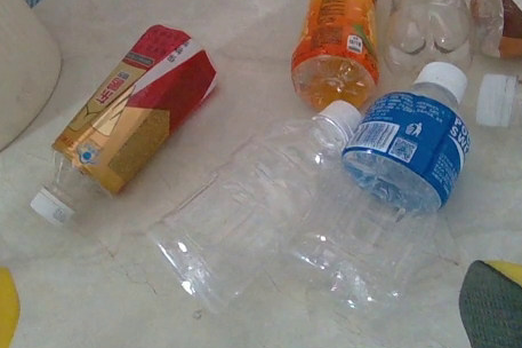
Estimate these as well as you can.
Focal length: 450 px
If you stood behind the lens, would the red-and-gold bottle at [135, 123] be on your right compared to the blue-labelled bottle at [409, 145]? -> no
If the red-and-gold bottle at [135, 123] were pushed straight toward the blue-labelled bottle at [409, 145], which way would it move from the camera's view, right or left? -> right
